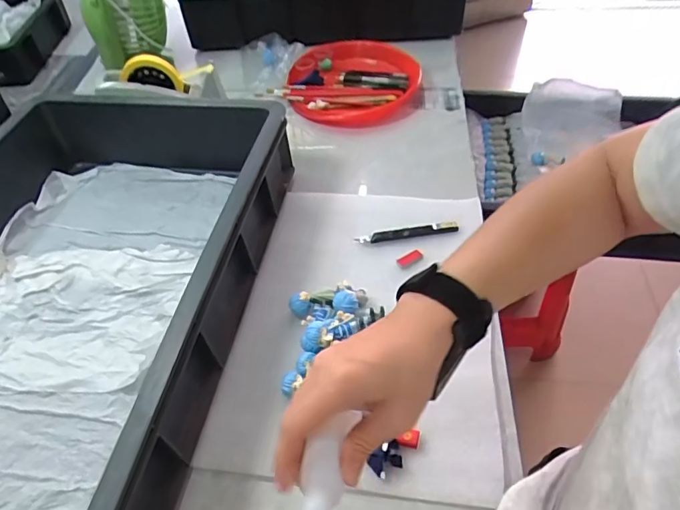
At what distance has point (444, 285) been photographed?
318mm

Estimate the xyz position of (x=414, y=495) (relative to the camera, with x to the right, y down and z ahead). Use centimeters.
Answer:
(6.9, 22.4, 44.8)

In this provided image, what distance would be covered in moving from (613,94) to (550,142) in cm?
19.1

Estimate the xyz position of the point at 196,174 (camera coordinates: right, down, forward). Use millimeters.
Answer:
(-226, -127, 760)

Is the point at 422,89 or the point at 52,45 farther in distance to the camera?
the point at 52,45

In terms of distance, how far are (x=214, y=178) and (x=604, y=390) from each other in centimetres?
109.5

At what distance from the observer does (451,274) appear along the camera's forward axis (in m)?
0.32

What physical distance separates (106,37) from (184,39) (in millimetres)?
227

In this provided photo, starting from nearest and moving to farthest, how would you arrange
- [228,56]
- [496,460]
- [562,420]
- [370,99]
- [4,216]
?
[496,460] → [4,216] → [370,99] → [228,56] → [562,420]

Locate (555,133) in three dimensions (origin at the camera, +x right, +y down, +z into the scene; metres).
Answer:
(0.466, -0.262, 1.041)

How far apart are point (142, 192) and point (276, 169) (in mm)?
230

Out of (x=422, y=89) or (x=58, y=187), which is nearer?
(x=58, y=187)

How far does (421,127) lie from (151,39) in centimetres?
55.2

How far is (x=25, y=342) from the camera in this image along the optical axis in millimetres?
578

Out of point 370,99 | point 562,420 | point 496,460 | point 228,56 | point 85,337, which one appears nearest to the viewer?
point 496,460

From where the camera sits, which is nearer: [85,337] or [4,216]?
[85,337]

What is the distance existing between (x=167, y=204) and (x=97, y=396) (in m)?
0.31

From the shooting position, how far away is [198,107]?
68.0cm

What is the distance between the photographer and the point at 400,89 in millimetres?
870

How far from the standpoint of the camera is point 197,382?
48.7 cm

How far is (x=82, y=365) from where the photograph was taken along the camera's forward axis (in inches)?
21.78

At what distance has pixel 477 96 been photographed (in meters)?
1.08

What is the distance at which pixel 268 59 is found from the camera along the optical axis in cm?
98.7
